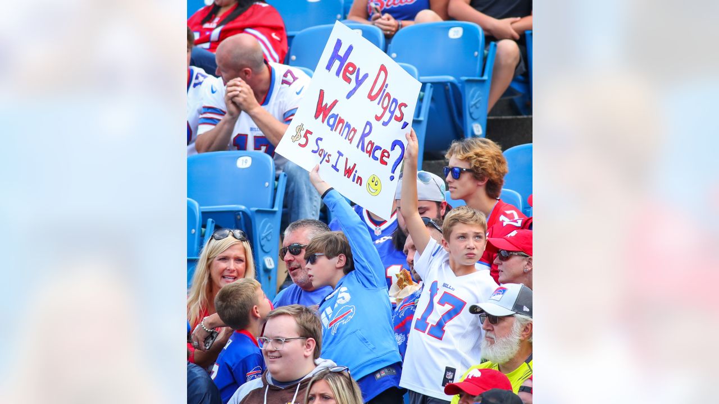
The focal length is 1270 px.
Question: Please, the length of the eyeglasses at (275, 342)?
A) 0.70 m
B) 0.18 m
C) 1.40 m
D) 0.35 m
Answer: B) 0.18 m

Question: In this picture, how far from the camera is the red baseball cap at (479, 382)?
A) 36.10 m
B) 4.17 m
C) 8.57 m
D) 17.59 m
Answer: B) 4.17 m

